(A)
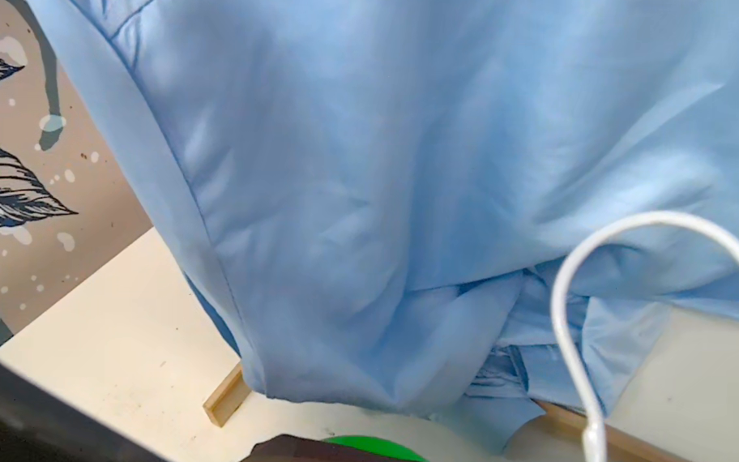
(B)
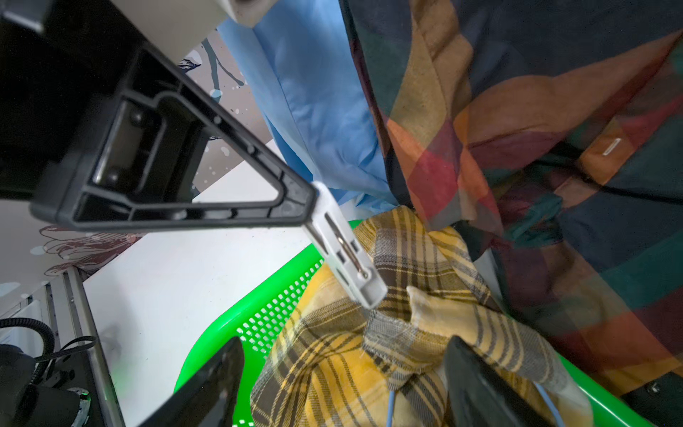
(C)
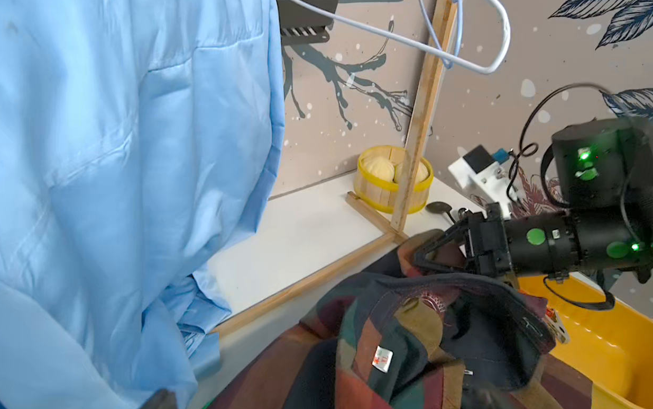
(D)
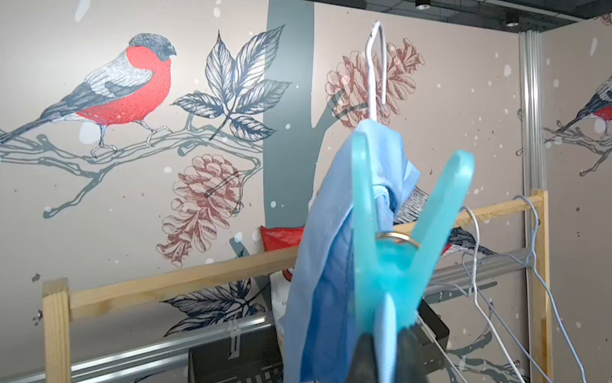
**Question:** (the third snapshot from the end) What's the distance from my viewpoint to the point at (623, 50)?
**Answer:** about 5.5 inches

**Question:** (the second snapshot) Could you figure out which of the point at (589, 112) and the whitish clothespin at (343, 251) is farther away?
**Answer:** the point at (589, 112)

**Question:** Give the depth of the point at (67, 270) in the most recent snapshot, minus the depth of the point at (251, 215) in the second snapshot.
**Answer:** 21.0 inches

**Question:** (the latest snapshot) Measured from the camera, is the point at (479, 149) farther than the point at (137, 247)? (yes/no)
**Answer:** yes

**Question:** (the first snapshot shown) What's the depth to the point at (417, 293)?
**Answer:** about 15.6 inches

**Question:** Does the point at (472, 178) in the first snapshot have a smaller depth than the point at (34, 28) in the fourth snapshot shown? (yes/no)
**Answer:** yes

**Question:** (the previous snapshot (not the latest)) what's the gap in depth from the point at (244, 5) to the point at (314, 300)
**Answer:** about 8.0 inches

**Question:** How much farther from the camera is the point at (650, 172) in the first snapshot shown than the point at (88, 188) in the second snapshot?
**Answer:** 9.0 inches

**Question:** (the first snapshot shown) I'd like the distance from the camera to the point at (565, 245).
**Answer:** about 12.9 inches

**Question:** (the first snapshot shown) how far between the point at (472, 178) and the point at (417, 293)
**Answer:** about 3.9 inches

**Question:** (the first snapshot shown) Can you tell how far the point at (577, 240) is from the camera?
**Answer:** about 12.7 inches

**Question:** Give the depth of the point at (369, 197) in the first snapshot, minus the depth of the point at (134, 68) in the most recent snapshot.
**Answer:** -13.9 inches

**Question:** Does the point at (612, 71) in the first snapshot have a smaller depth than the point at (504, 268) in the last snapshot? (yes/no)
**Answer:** yes

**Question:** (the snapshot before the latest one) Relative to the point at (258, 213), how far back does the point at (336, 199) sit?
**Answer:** about 10.5 inches

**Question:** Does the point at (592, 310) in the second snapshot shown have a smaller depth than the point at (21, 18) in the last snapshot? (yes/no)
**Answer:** yes

